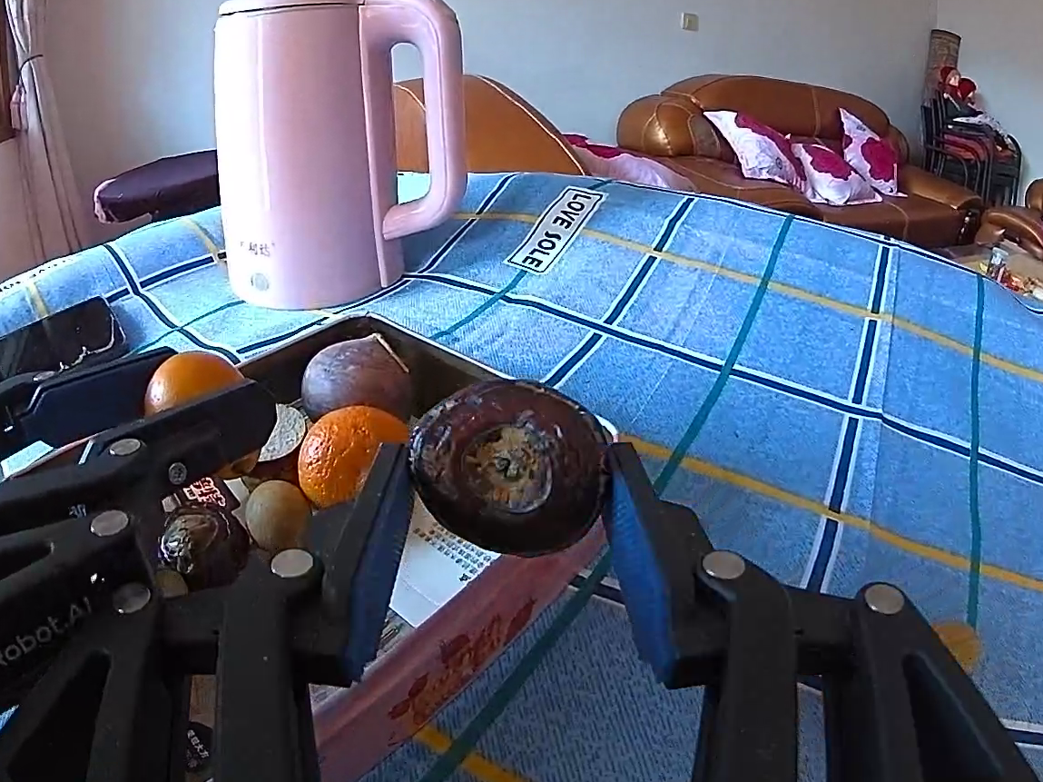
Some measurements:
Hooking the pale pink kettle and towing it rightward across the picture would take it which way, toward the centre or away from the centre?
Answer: Toward the centre
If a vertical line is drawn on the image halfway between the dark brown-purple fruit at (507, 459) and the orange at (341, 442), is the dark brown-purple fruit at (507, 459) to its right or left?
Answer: Right
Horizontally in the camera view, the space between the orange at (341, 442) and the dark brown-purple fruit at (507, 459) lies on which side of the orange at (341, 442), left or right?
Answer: Right
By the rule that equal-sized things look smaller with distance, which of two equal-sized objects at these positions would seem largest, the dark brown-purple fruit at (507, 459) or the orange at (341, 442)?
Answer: The dark brown-purple fruit
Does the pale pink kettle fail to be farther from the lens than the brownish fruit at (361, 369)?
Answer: No
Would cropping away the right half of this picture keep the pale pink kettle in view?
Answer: Yes
